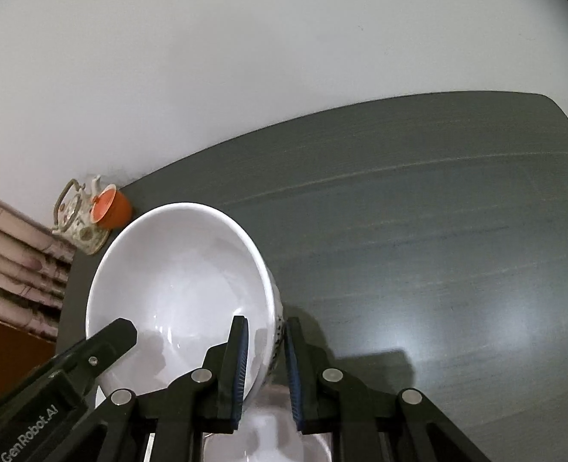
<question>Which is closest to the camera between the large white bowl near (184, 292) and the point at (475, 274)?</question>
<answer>It's the large white bowl near (184, 292).</answer>
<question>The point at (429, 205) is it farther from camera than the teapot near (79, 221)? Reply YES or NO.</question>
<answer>NO</answer>
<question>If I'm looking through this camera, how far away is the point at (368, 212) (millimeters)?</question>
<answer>Looks like 295 millimeters.</answer>
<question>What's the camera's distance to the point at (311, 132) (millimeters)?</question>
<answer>It's about 394 millimeters away.</answer>
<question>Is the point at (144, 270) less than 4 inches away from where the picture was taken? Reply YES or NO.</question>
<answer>NO</answer>
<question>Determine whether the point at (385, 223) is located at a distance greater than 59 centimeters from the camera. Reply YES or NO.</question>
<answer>NO</answer>
